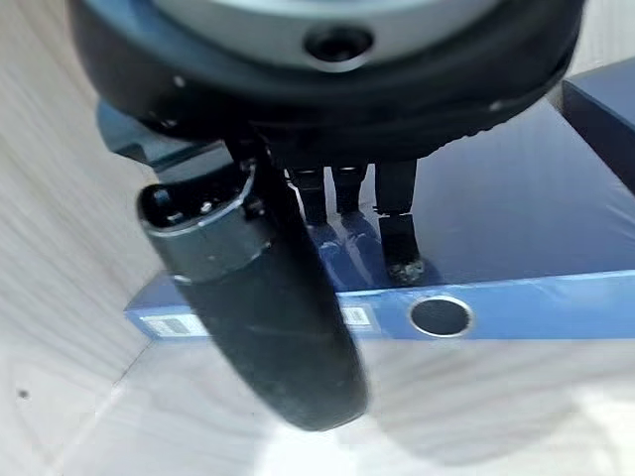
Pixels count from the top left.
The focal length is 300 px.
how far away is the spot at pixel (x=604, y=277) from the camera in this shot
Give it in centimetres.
About 10.7 cm.
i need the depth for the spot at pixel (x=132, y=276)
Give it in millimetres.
Depth: 248 mm.
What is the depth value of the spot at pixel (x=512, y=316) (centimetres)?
The camera is 12.9 cm from the spot at pixel (x=512, y=316).
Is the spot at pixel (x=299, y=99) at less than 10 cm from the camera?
Yes.
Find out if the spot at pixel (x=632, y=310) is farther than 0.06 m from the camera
Yes.
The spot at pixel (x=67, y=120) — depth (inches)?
About 8.9 in.
